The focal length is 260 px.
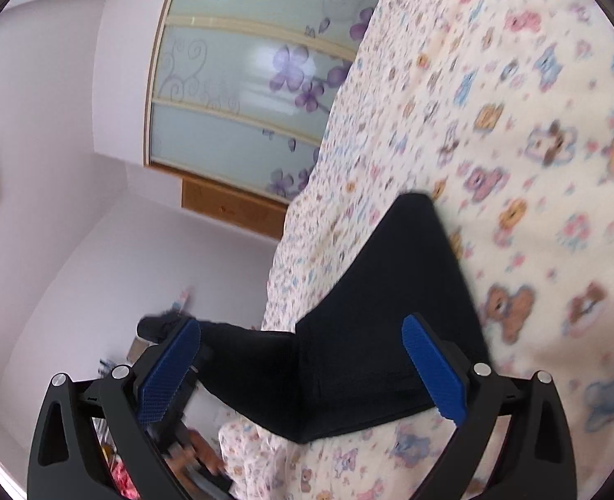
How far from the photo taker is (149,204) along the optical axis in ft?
11.047

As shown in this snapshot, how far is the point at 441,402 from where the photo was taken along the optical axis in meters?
0.071

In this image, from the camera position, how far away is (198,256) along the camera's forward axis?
122.13 inches

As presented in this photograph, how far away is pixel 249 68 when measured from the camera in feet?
5.555

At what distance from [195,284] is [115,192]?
80.59 inches

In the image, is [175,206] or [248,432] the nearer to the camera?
[248,432]

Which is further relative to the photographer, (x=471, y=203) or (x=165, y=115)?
(x=165, y=115)

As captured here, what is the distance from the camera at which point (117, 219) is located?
295.6 centimetres

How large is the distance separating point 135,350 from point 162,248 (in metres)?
1.442

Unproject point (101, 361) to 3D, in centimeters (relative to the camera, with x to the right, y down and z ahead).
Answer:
(-205.2, 112.8, 174.8)

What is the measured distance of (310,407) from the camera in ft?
1.016

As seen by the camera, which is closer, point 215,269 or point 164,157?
point 164,157

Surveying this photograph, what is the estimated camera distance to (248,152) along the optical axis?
2278 millimetres

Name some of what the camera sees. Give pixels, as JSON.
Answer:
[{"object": "teddy-print bedspread", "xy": [529, 121]}, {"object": "pants", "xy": [385, 307]}]

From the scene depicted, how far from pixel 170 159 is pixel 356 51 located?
84.21 inches

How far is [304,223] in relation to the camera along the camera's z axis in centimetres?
101.9

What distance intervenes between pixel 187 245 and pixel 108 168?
5.507ft

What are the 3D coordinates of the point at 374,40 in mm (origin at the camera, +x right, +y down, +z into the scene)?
(243, -731, 648)
